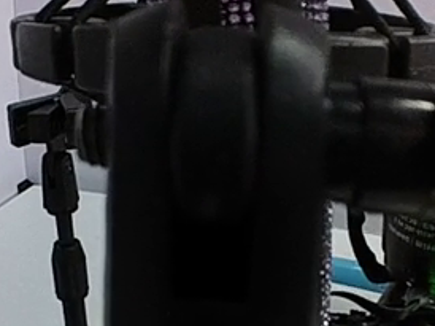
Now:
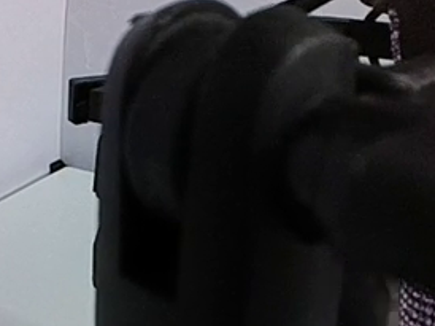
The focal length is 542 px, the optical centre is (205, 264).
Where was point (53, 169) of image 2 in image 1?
[21, 189]
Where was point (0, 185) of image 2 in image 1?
out of view
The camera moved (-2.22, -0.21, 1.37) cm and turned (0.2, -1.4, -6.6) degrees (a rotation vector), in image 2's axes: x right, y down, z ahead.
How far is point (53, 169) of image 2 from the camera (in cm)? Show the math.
In image 1: (21, 189)
Lens distortion: too large to triangulate
Depth by eye ≈ 87.9 cm
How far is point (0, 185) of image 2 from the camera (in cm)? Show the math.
In image 1: out of view, so can't triangulate
Depth by eye ≈ 76.3 cm
